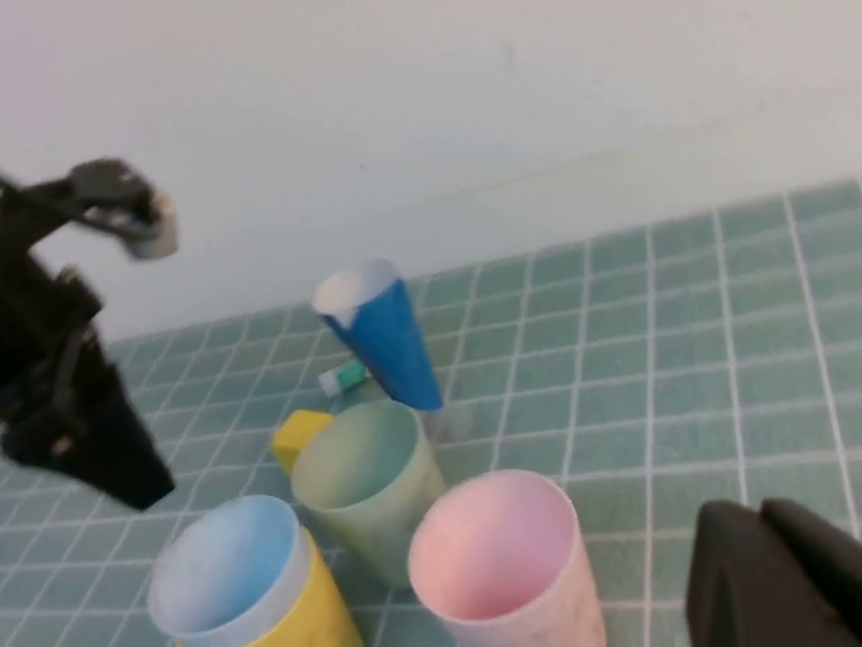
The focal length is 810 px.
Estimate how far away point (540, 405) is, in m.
0.548
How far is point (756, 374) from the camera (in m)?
0.497
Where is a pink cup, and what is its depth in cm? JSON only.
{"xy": [497, 553], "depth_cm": 40.3}
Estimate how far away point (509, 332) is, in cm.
62.5
